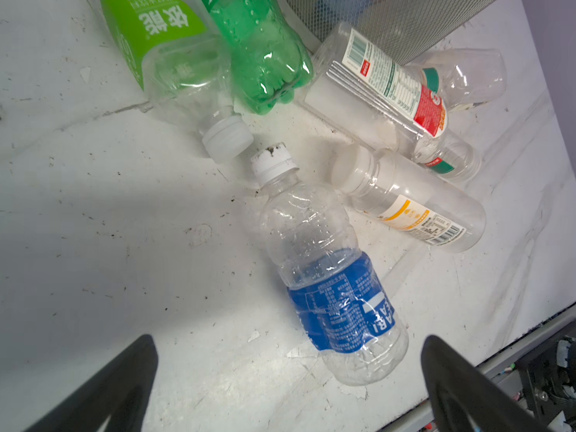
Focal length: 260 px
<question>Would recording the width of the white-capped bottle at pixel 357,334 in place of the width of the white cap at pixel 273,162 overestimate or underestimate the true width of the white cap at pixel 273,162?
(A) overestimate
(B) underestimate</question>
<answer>(A) overestimate</answer>
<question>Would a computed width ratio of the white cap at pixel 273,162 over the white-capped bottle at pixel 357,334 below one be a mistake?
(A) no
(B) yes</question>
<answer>(A) no</answer>
